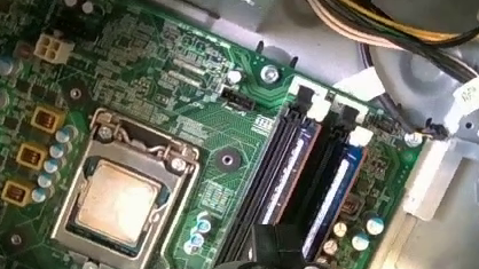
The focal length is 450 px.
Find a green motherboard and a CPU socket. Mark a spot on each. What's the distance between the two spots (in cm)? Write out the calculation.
Green motherboard: at (25, 63), depth ≈ 20.3 cm
CPU socket: at (138, 172), depth ≈ 20.4 cm
Offset in the image plane ≈ 7.1 cm
Depth offset = 20.4 − 20.3 = 0.1 cm
Distance = √(offset in the image plane² + depth offset²) = √(7.1² + 0.1²) = 7.1 cm
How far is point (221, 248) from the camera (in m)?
0.207
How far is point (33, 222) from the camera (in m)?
0.210
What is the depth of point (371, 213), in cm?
20.8
